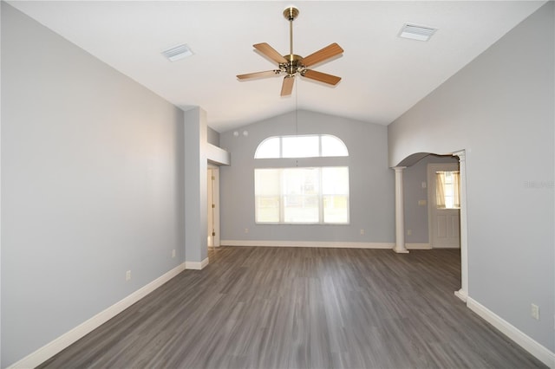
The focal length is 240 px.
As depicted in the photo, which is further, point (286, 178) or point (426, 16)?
point (286, 178)

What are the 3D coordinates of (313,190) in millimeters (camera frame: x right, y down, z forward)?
(970, 152, 6430)

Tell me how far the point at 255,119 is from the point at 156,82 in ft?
9.83

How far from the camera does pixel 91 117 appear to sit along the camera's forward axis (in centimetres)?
265

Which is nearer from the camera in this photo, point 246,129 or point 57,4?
point 57,4

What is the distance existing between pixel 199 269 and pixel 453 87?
5036 millimetres

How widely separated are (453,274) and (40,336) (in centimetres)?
554

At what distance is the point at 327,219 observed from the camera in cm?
632

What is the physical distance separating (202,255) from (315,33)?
413cm

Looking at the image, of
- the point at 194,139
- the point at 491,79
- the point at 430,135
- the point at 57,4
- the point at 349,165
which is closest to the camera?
the point at 57,4

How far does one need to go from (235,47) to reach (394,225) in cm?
538

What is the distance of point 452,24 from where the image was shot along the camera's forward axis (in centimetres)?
238

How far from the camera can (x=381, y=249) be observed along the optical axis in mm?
6000

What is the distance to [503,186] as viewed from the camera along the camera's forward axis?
2467mm

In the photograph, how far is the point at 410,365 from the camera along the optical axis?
1999 mm

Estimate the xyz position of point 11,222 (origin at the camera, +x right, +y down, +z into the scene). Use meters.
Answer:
(-2.13, 0.30, 1.91)

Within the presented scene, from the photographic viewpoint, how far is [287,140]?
654 centimetres

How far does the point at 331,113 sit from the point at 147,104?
423cm

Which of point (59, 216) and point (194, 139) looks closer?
point (59, 216)

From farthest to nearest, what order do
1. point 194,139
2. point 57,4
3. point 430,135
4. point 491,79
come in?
point 194,139 > point 430,135 > point 491,79 > point 57,4

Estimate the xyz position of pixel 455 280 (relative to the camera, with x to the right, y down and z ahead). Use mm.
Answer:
(2889, 1554, 3867)

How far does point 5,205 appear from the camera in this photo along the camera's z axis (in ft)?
6.13

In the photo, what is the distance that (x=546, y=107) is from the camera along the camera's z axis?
201 cm
